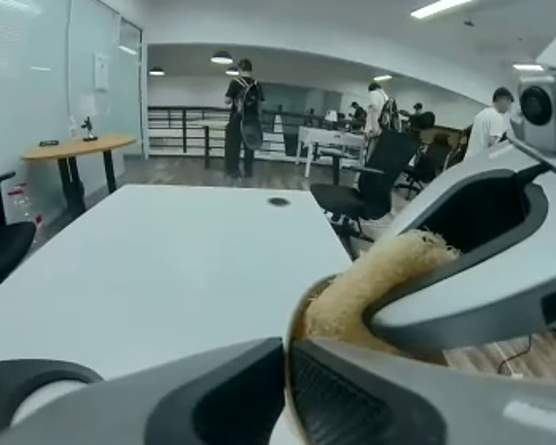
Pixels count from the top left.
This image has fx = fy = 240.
Operator: camera to the spot at pixel [322, 85] distance pls
Answer in metres.
Robot: 4.20 metres.
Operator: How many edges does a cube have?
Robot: A cube has twelve edges.
Operator: i need the depth for the scrubber at [383, 276]
Answer in metres.
Robot: 0.09 metres.
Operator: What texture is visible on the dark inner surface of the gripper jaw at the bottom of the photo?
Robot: A fine ridged or grid-like texture.
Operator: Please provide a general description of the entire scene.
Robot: The photo shows an indoor, office-like space with a large white table in the foreground and several people and black chairs in the background. Gripper jaws appear along the bottom edge, near a tan, fibrous object. A wooden-topped table stands beside glossy panels on the left, and lights are mounted overhead.
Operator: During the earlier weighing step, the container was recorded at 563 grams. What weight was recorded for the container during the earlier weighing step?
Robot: 563 grams.
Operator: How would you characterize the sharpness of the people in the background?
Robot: The people in the background appear soft and lacking in fine detail.
